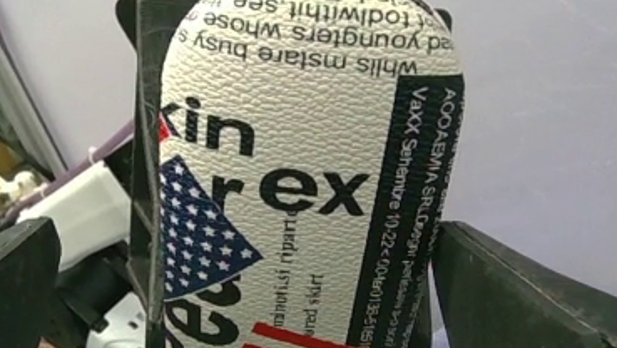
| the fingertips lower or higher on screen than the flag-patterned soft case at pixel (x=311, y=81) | lower |
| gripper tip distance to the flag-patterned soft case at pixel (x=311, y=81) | 0.043m |
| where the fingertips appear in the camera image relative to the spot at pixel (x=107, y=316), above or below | above |
